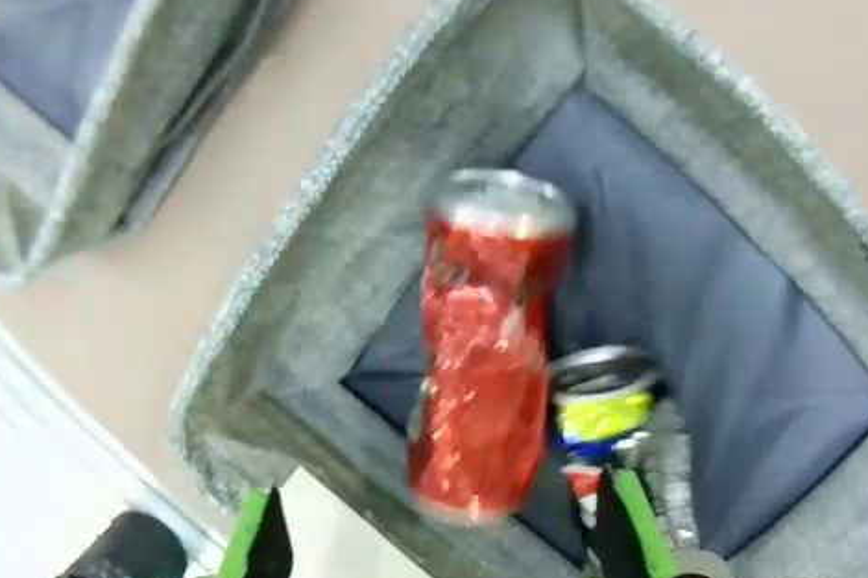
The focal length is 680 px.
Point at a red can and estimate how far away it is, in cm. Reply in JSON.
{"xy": [484, 346], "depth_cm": 21.9}
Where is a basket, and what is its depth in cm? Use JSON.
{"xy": [313, 301], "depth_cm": 27.6}
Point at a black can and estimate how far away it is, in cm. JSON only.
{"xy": [614, 423], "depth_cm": 25.2}
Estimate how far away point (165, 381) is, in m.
0.325
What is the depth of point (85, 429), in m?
0.517
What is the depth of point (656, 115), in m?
0.231
